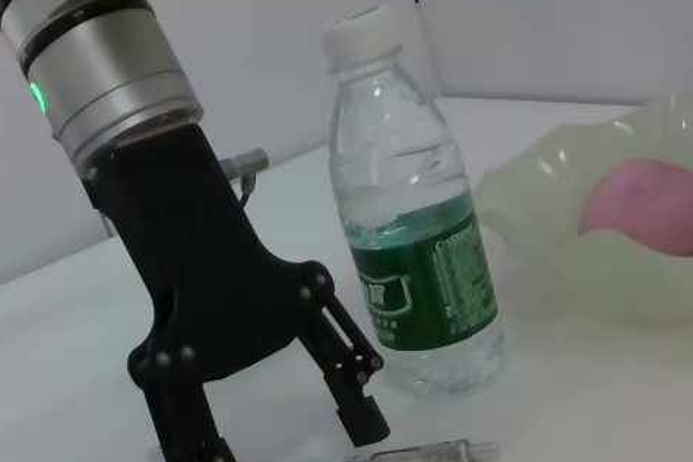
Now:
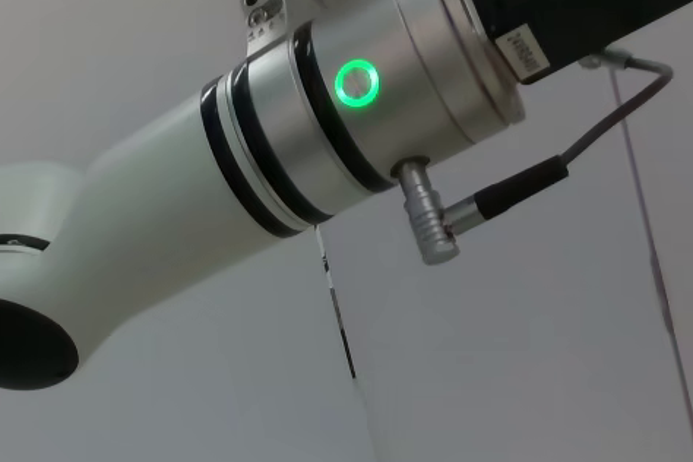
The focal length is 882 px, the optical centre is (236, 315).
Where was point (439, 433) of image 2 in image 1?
[493, 17]
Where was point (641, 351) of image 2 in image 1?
out of view
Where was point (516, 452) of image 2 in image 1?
[565, 21]
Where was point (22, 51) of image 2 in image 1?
out of view
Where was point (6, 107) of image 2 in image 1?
out of view
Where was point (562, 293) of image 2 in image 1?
out of view
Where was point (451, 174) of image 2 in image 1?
out of view
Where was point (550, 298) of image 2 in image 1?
out of view
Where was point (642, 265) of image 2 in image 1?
out of view
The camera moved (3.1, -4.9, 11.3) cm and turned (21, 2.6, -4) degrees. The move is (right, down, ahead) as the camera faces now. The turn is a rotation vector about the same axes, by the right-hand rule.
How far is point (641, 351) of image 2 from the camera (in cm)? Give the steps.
Match in image 1: out of view, so can't triangulate
Depth by eye: about 57.2 cm
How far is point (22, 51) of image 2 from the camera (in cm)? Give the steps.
Match in image 1: out of view, so can't triangulate
Depth by eye: about 80.8 cm
